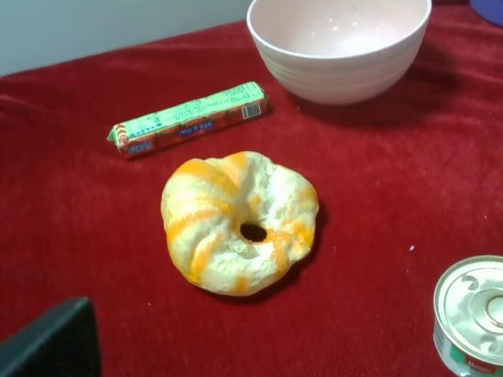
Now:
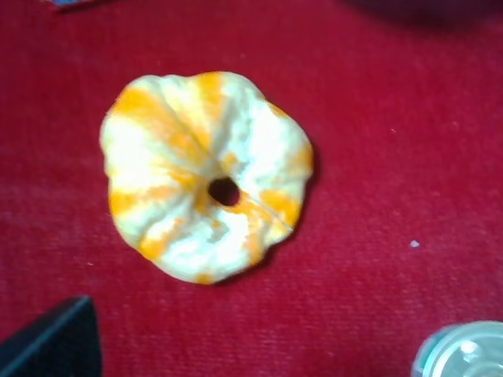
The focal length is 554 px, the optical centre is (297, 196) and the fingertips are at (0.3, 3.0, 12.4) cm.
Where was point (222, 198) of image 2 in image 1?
[252, 237]
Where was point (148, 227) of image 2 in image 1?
[197, 243]
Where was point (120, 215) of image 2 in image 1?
[175, 239]
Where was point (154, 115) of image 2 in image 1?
[199, 168]
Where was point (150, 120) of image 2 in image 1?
[196, 170]
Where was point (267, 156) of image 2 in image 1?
[283, 194]
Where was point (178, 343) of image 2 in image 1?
[224, 352]
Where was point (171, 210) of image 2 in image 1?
[214, 227]
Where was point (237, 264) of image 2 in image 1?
[268, 270]
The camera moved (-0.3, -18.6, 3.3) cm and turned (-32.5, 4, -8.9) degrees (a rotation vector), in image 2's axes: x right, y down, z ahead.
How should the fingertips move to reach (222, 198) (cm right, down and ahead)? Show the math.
Match in image 1: (252, 237)
Lens distortion: small
With the camera's turn undone = (252, 237) rotated by (32.5, -4, 8.9) degrees = (224, -115)
Shift in y = -115 - 198 = -313 px
Pixels from centre = -115 - 196 = -311 px
Depth = (focal length · move down - pixels from centre · move ahead) / shift = (554 · (-18.6) - (-311) · 3.3) / (-313) = (-10304.4 - (-1026.3)) / (-313) = -9278.1 / (-313) = 29.6 cm
Right of the camera = (x - centre x) · depth / focal length = (222 - 297) · 29.6 / 554 = -4.0 cm
Down from the camera = (y - centre y) · depth / focal length = (198 - 196) · 29.6 / 554 = 0.1 cm
From the fingertips = (right, down, depth) - fingertips = (-4.0, 0.1, 29.6) - (0.3, 3.0, 12.4) = (-4.3, -2.9, 17.2) cm
Would the fingertips close on that exact spot? no
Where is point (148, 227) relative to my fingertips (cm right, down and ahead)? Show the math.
Match in image 1: (197, 243)
Lens distortion: small
With the camera's turn undone = (197, 243) rotated by (32.5, -4, 8.9) degrees = (160, -119)
Shift in y = -119 - 227 = -346 px
Pixels from centre = -119 - 196 = -315 px
Depth = (focal length · move down - pixels from centre · move ahead) / shift = (554 · (-18.6) - (-315) · 3.3) / (-346) = (-10304.4 - (-1039.5)) / (-346) = -9264.9 / (-346) = 26.8 cm
Right of the camera = (x - centre x) · depth / focal length = (148 - 297) · 26.8 / 554 = -7.2 cm
Down from the camera = (y - centre y) · depth / focal length = (227 - 196) · 26.8 / 554 = 1.5 cm
From the fingertips = (right, down, depth) - fingertips = (-7.2, 1.5, 26.8) - (0.3, 3.0, 12.4) = (-7.5, -1.5, 14.4) cm
Would the fingertips close on that exact spot? no
